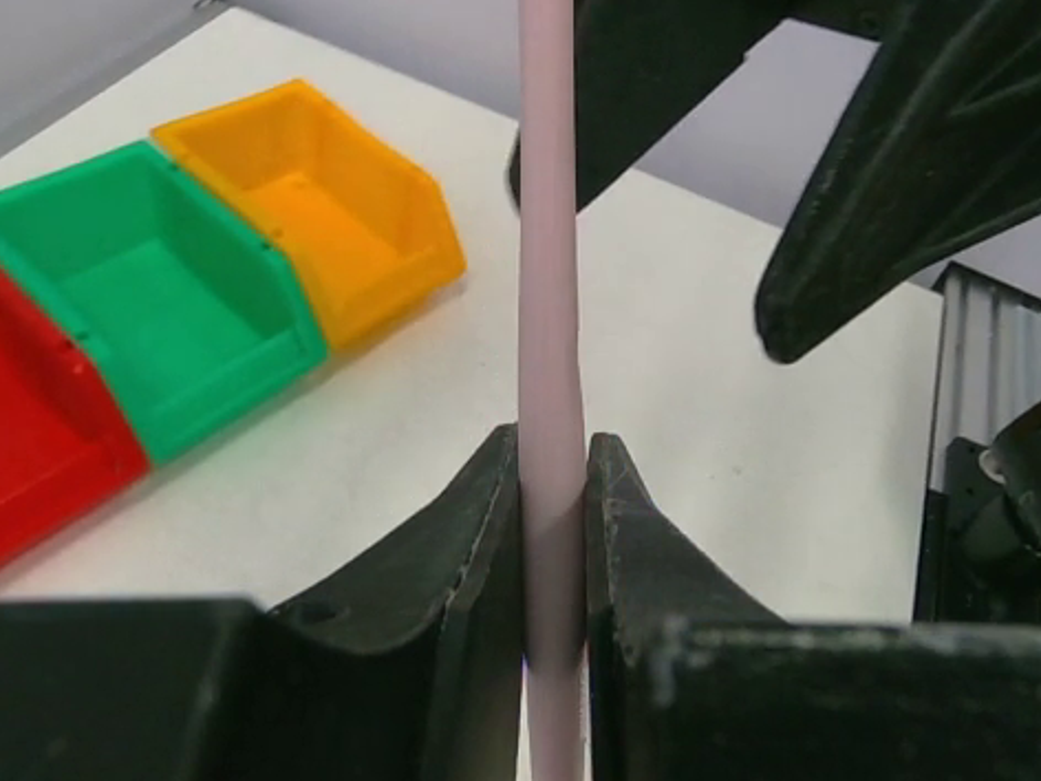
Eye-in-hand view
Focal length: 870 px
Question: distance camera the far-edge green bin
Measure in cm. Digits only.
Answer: 56.4

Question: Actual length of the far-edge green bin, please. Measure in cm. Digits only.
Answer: 18.5

